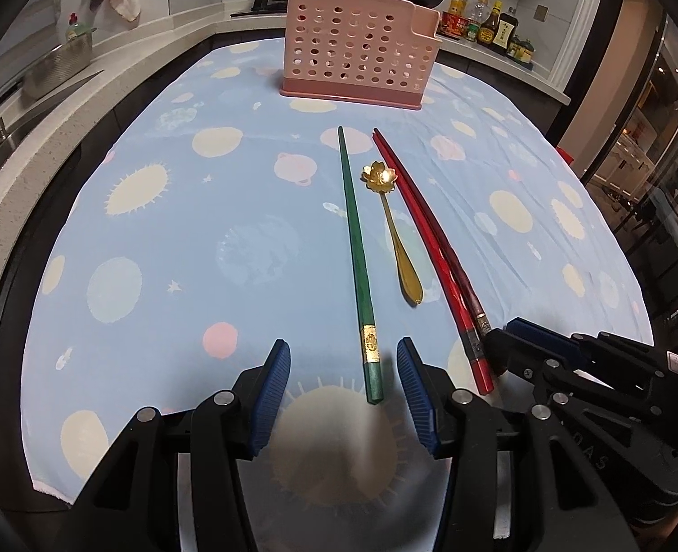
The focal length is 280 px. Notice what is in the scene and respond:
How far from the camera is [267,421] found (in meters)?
0.09

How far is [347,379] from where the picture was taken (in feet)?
0.42

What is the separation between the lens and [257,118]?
243 millimetres

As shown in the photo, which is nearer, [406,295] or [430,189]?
[406,295]

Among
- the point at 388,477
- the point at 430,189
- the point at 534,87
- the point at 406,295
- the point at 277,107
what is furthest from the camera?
the point at 534,87

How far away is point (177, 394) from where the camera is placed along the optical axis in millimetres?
112

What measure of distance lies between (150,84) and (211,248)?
1.357ft

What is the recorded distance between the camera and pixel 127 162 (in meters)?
0.19

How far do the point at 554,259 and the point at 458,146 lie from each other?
0.16m

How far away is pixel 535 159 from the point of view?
303mm

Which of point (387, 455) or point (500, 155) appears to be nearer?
point (387, 455)

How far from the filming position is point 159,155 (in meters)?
0.20

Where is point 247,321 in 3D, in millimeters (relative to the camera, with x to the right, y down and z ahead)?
(-48, 24, 138)

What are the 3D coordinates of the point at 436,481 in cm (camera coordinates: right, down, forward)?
(4.8, 10.3, 10.3)

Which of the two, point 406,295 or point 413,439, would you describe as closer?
point 413,439

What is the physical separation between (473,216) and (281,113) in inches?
8.50

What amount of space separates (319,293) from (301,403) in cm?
6.0

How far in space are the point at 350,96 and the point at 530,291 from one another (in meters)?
0.29

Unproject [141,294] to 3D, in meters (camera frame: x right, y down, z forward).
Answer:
(-0.119, 0.012, 0.136)

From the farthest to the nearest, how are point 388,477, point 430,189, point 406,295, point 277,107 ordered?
point 277,107 > point 430,189 > point 406,295 > point 388,477

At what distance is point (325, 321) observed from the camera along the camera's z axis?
5.67 inches

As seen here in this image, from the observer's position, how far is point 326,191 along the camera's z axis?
195mm

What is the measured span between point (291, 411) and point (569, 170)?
0.53 meters
